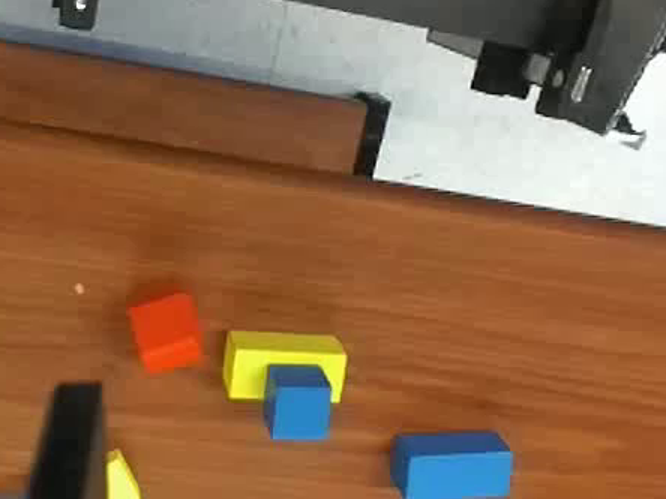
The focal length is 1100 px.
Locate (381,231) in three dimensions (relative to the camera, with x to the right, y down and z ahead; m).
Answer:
(0.025, -0.009, 0.595)

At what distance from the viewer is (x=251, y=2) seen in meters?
1.275

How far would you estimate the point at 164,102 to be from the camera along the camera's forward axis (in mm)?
1103

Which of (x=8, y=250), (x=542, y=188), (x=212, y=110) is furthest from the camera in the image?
(x=542, y=188)

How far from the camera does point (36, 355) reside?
57.9 centimetres

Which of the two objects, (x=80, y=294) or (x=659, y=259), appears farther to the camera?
(x=659, y=259)

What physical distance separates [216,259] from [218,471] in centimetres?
13.1

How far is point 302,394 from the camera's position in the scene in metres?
0.550

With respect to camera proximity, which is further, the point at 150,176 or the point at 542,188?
the point at 542,188

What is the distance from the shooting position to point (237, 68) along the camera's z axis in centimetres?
129.8

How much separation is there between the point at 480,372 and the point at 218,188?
18.8cm

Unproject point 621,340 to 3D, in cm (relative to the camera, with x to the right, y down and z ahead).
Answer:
(16.3, 5.3, 64.6)

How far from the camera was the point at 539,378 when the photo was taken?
644 mm

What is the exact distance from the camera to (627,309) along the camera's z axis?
0.640m

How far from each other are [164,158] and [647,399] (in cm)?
31.8

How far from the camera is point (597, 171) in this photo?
1439 mm

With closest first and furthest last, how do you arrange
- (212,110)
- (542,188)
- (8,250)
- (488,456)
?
(8,250), (488,456), (212,110), (542,188)

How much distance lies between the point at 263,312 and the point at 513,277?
0.459 feet

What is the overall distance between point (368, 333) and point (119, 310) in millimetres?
138

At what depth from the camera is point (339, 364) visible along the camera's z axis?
0.582 metres

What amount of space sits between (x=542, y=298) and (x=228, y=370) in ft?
0.595

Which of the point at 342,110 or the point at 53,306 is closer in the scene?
the point at 53,306

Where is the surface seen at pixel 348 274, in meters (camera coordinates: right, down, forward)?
(0.008, 0.014, 0.600)
